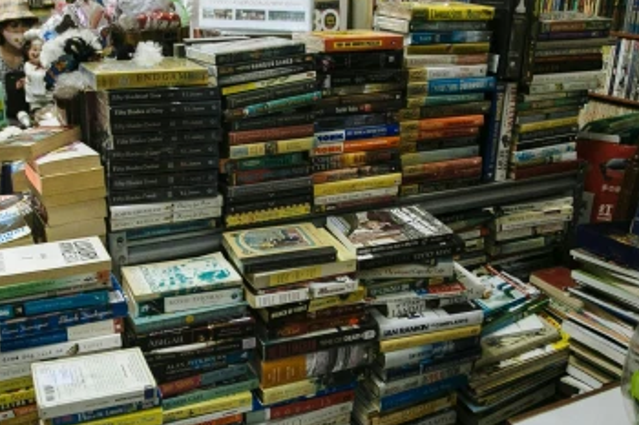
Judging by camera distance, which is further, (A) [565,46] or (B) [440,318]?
(A) [565,46]

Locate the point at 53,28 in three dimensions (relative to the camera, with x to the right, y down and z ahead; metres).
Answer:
(-1.23, -0.85, 3.06)

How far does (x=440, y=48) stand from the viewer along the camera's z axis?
6.80ft

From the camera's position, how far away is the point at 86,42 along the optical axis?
2169 millimetres

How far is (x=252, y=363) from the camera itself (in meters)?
1.80

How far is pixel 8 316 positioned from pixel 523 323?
4.96 feet

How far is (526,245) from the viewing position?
2.43m

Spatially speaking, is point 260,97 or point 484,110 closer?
point 260,97

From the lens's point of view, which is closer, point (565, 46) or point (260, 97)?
point (260, 97)

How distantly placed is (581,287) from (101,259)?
1.40 metres

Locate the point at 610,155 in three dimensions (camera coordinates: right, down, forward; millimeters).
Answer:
(1044, -203, 2464)

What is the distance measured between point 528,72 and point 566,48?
19 cm

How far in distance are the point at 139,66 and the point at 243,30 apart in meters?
0.42

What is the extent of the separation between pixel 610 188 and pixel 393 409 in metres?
1.17

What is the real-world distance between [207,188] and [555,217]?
1291 millimetres

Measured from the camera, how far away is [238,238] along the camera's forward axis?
5.96 feet

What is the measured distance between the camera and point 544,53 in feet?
7.25

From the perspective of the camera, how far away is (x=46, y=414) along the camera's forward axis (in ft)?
4.48

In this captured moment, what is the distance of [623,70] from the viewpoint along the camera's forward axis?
3260 mm

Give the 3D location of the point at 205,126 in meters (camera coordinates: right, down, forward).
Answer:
(-0.30, -0.23, 1.77)

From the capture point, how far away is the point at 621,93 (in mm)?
3299
